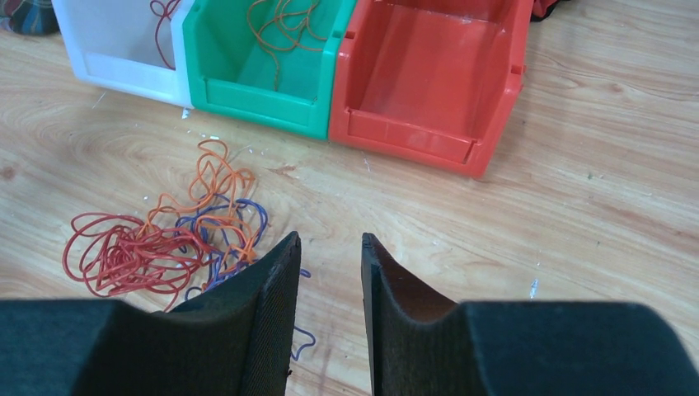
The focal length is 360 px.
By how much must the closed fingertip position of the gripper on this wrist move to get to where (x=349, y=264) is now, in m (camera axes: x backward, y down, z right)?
(-0.126, 0.033, 0.009)

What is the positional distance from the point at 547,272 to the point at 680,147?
6.06 inches

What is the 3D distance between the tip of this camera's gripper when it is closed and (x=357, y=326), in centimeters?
13.6

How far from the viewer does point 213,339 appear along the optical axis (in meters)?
0.048

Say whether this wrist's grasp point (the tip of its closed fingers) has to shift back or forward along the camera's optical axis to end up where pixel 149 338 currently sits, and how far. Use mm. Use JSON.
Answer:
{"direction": "back", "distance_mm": 111}

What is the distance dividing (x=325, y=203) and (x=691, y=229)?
0.909 feet

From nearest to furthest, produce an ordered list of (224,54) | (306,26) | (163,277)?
1. (163,277)
2. (224,54)
3. (306,26)

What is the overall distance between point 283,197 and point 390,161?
0.311 ft

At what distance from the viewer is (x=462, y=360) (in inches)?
1.27

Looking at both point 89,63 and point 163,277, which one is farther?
point 89,63

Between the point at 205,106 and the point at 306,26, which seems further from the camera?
the point at 306,26

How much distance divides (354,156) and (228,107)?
0.363ft

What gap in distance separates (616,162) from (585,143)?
2.7 cm

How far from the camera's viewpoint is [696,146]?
0.281 metres

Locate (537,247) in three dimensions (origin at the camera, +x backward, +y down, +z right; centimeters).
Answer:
(-26.7, 3.9, 14.5)

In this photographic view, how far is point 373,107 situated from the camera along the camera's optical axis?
31.1 centimetres

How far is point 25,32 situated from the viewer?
36.9 cm

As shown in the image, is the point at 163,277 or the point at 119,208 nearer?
the point at 163,277

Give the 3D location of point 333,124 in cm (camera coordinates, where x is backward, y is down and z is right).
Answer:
(-26.8, -5.4, -1.0)

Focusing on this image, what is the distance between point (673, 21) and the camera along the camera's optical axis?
0.318 meters

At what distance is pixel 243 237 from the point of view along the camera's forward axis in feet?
0.929

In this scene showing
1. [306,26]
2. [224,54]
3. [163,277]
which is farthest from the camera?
[306,26]

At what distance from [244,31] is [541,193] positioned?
0.293 meters

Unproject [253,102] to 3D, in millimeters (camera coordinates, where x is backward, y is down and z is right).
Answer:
(-281, -74, -74)

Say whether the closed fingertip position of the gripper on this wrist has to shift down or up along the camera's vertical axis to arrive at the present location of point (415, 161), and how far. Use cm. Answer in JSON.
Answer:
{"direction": "up", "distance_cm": 4.6}

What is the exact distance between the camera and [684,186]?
0.272 m

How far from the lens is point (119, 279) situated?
274mm
